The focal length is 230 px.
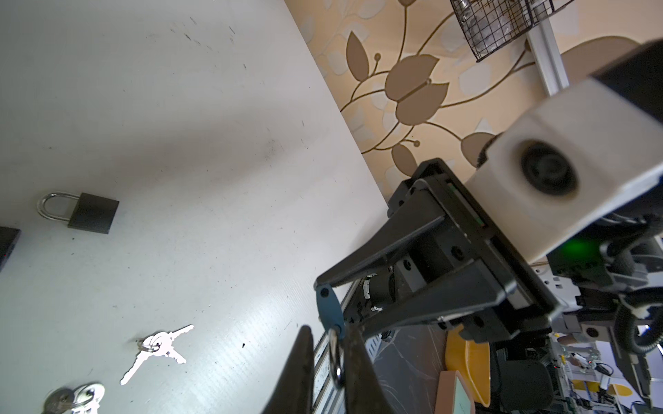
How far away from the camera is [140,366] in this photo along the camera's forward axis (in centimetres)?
22.3

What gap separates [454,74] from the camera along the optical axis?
1.735 feet

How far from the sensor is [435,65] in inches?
21.24

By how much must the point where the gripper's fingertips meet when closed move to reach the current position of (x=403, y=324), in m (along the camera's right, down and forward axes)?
(0.036, 0.002, 0.018)

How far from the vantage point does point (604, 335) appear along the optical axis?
323 mm

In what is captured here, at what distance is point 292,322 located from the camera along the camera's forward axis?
13.88 inches

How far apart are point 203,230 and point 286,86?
33.9 cm

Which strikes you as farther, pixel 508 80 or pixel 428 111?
pixel 428 111

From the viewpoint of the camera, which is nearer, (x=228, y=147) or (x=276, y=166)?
(x=228, y=147)

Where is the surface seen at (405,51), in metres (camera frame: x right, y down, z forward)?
(0.181, -0.350, 0.557)

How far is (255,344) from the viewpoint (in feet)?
1.00

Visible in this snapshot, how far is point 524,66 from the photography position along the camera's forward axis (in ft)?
1.53

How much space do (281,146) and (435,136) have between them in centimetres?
40.9

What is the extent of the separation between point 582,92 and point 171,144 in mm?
364

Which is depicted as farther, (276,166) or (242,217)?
(276,166)

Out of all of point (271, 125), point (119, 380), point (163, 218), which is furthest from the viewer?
point (271, 125)

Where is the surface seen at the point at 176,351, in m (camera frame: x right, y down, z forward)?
(-0.164, 0.144, 0.245)

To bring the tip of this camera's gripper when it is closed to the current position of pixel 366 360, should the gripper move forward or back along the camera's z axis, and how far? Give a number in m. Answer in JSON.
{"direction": "back", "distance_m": 0.022}

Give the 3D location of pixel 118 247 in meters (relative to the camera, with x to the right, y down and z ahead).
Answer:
(-0.216, 0.038, 0.234)

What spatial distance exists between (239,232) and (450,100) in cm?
54.7

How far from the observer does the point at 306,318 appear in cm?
37.2

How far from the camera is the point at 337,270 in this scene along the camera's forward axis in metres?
0.12

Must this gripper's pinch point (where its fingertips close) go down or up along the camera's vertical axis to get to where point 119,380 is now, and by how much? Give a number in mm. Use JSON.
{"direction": "down", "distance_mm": 98}

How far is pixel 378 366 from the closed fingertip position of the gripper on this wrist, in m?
0.45

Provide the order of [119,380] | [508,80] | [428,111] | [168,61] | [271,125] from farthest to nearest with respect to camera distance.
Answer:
[428,111] > [508,80] > [271,125] > [168,61] > [119,380]

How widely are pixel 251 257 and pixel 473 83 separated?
22.68 inches

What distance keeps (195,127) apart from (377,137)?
1.608 ft
